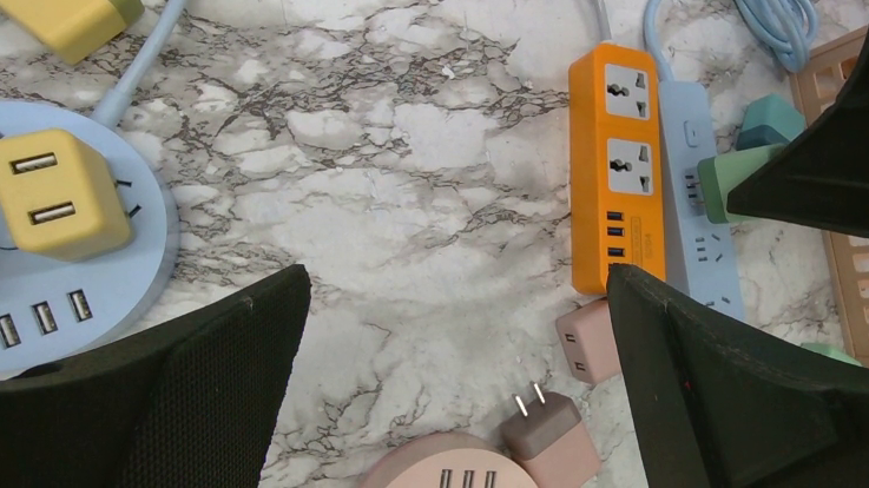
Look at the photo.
[INFO] the teal plug located at (771, 122) side-to-side offset from the gripper axis (cm): 22.6 right
[INFO] fingertip distance (the round blue power strip located at (98, 292)) (cm): 16.3
[INFO] approach-axis distance from fingertips to the teal plug located at (771, 122) (cm): 21.3
